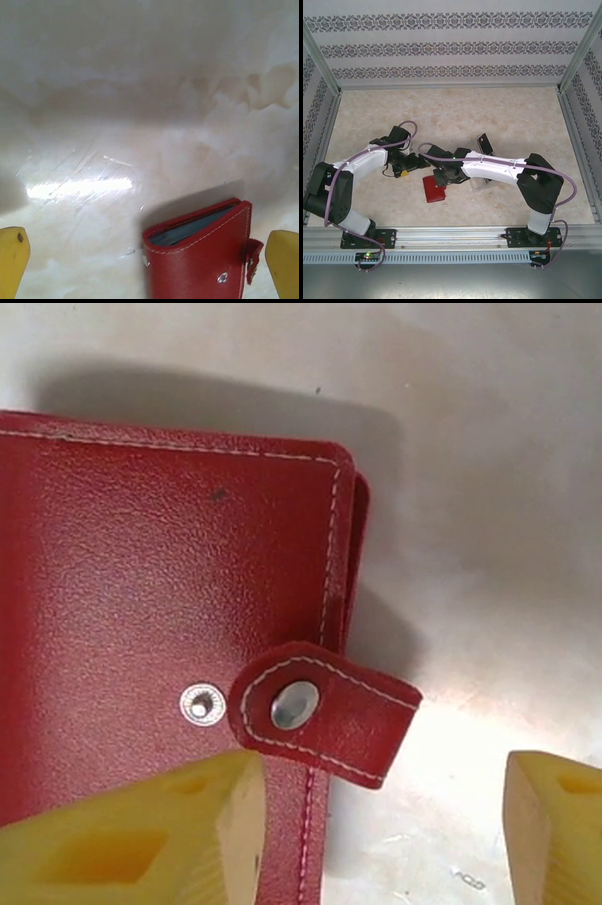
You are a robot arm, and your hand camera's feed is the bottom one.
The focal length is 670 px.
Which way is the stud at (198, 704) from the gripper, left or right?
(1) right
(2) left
(2) left
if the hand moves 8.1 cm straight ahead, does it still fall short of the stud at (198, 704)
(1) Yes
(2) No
(2) No
